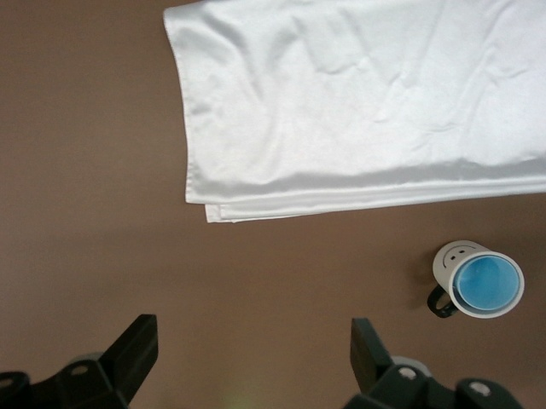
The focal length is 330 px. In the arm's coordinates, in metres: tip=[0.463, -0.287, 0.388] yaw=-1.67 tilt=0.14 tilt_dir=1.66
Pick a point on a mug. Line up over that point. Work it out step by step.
Mug: pixel (482, 280)
Going straight down, the gripper lands at: (302, 218)
Gap right in the image ~ 0.259 m
Gap up in the image ~ -0.081 m
Image right, in the arm's axes = (cos(yaw), sin(yaw)) = (cos(-1.67), sin(-1.67)) = (-0.099, -0.995)
Image up, in the arm's axes = (-sin(yaw), cos(yaw)) = (0.995, -0.099)
Move = gap right * image right + gap up * image up = 0.259 * (-0.099, -0.995) + (-0.081) * (0.995, -0.099) = (-0.106, -0.250) m
Target = tip + move = (0.463, -0.287) + (-0.106, -0.250) = (0.357, -0.537) m
Distance to move = sqrt((-0.106)**2 + (-0.250)**2) = 0.272 m
Lined up before the move (within 0.02 m)? 0.272 >= 0.02, so no
